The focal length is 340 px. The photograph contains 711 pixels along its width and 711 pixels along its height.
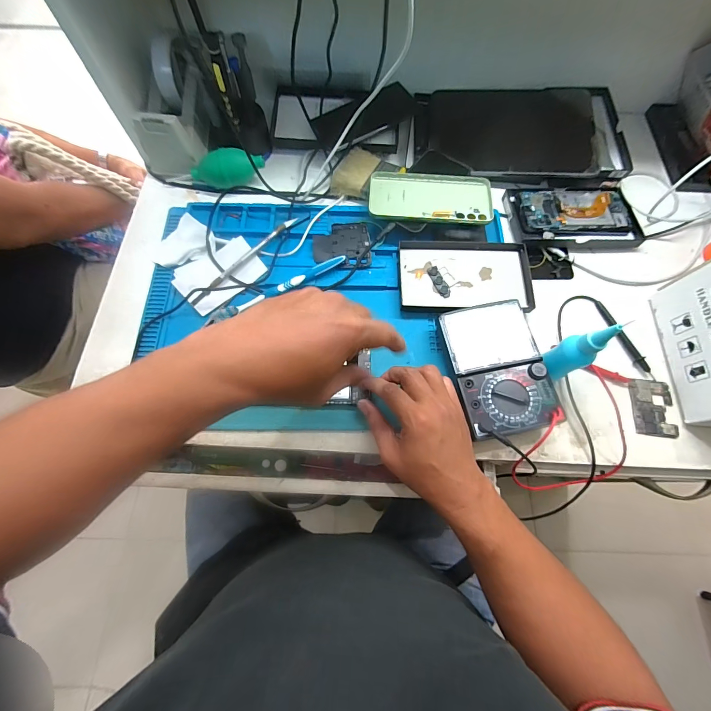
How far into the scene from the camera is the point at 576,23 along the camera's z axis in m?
0.533

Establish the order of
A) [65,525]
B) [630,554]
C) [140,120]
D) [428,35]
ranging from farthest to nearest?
[630,554], [428,35], [140,120], [65,525]

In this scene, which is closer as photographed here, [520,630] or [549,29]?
[520,630]

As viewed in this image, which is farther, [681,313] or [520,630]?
[681,313]

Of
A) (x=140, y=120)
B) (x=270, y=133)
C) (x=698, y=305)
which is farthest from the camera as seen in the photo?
(x=270, y=133)

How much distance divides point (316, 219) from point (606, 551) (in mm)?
1440

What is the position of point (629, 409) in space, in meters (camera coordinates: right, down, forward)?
(0.328, 0.065, 0.406)

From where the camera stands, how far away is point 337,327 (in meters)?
0.240

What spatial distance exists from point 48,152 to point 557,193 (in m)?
0.783

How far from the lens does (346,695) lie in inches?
7.67

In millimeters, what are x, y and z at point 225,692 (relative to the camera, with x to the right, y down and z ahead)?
(-71, 186, 186)

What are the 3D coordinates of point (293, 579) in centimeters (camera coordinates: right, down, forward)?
(-5.4, 19.7, 29.8)

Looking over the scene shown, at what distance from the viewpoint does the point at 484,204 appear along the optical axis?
46.2 cm

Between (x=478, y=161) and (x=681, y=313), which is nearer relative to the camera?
(x=681, y=313)

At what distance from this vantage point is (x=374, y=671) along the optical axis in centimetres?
21.2

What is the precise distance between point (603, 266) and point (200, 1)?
676mm

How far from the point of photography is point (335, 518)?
1006 millimetres

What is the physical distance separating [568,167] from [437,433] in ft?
1.552

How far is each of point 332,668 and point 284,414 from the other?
0.237 m

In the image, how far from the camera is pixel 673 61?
1.747 feet

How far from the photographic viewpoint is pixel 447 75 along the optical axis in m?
0.668

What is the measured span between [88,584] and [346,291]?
1.238m

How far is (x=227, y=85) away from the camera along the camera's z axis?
0.429m
